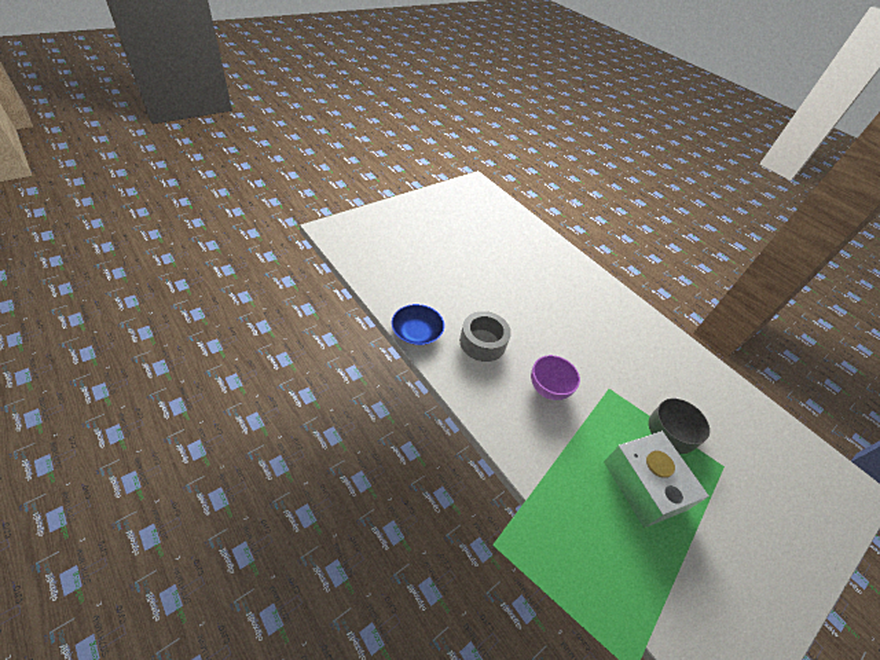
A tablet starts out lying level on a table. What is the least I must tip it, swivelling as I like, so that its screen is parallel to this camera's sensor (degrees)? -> 41
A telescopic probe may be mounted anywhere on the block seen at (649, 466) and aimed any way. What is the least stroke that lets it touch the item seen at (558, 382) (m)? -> 0.131
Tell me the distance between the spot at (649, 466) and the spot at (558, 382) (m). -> 0.247
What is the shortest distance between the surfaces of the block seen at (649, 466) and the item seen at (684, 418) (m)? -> 0.032
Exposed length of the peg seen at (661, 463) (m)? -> 0.007
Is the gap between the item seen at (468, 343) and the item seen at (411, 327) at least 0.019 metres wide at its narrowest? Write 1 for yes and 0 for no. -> 1
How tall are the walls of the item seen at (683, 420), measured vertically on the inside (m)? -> 0.041
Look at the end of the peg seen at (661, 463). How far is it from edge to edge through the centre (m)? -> 0.048
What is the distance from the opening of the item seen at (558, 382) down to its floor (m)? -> 0.049
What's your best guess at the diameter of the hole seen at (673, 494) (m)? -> 0.031
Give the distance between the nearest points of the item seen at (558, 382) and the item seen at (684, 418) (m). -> 0.163
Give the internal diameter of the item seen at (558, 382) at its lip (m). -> 0.092
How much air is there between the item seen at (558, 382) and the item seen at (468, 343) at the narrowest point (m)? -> 0.073
